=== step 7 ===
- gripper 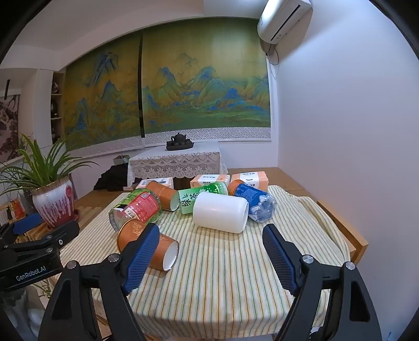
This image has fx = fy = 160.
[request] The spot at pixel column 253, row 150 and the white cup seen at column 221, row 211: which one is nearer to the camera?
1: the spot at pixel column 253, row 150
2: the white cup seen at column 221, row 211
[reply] 2
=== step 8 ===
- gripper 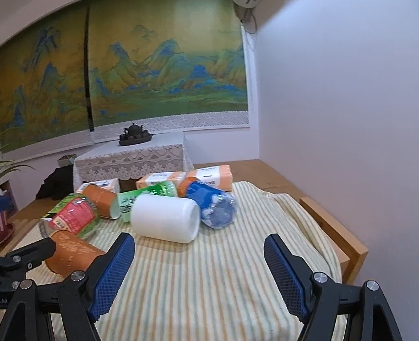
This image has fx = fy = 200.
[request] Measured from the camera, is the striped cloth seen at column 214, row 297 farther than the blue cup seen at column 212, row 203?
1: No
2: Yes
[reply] 1
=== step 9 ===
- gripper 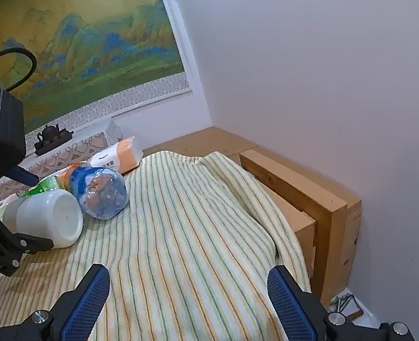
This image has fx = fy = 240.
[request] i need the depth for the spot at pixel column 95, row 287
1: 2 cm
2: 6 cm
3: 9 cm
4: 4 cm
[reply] 3
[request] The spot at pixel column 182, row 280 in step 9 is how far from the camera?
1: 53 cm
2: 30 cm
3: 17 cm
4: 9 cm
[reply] 3
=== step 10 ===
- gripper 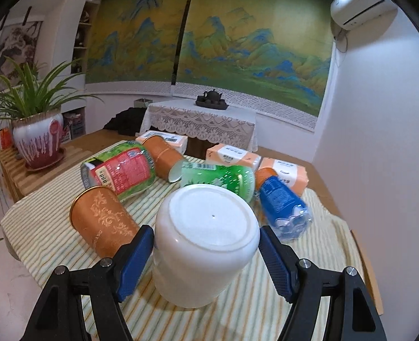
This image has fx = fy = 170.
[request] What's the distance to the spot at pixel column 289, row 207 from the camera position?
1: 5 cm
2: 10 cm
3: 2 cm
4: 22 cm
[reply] 4
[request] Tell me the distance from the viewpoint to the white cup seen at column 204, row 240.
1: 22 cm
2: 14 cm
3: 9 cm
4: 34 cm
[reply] 3
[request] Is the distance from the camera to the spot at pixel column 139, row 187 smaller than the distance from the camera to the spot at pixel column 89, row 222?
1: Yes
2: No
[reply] 2
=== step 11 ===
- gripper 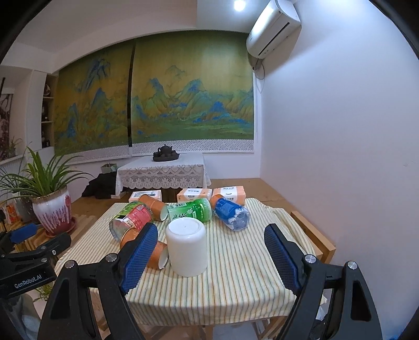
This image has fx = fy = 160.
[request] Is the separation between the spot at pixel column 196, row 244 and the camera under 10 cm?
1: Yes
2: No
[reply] 2
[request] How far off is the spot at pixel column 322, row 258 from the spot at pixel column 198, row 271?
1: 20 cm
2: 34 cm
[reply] 2
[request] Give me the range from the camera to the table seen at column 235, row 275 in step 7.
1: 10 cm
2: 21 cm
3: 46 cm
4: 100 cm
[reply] 2
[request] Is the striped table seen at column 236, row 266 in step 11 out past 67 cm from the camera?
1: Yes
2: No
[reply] 2
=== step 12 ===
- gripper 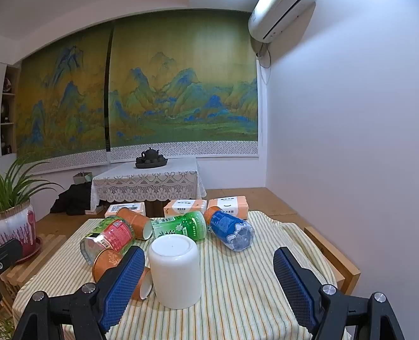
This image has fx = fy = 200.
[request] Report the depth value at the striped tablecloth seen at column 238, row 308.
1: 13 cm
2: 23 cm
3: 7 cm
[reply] 2
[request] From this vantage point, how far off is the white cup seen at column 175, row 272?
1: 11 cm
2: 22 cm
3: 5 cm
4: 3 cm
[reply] 2
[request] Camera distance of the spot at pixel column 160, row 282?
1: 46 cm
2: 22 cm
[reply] 2
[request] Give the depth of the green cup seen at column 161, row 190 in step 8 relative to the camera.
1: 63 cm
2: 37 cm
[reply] 2
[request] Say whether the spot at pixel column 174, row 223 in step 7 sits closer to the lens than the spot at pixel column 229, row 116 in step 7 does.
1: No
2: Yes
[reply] 2
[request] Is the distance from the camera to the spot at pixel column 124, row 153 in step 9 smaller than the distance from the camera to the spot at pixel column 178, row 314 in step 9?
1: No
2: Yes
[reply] 1
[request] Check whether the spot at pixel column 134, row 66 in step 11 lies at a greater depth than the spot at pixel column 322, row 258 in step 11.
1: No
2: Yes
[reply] 2
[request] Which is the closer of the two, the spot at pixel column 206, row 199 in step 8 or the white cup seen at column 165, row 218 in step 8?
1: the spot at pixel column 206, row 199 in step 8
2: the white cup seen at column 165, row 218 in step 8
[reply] 2
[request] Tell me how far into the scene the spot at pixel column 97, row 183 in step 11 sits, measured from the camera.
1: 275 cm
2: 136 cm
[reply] 2
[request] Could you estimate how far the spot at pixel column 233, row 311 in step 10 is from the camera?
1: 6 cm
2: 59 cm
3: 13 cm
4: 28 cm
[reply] 3
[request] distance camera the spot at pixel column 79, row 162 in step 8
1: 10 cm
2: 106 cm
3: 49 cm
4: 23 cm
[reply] 2
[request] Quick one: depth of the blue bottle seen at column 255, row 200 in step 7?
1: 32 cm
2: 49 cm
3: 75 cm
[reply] 1
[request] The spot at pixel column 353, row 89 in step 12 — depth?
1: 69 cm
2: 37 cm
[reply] 1
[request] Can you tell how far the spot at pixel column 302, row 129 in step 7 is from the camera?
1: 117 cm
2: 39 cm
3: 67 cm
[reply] 1
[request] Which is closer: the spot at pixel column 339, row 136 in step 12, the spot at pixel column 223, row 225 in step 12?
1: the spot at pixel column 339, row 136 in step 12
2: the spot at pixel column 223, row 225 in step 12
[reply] 2
